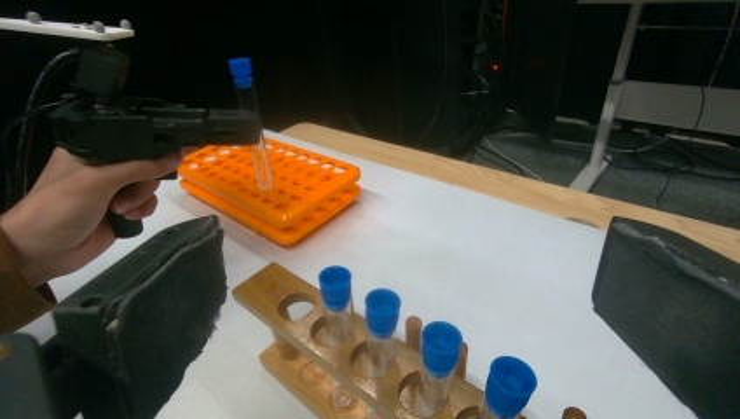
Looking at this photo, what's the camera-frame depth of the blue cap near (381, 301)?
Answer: about 6.8 inches
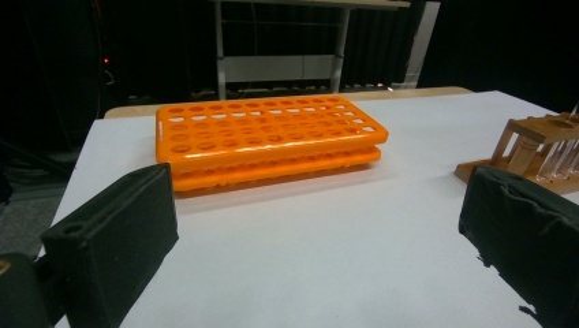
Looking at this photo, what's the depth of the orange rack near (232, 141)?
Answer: about 11.6 inches
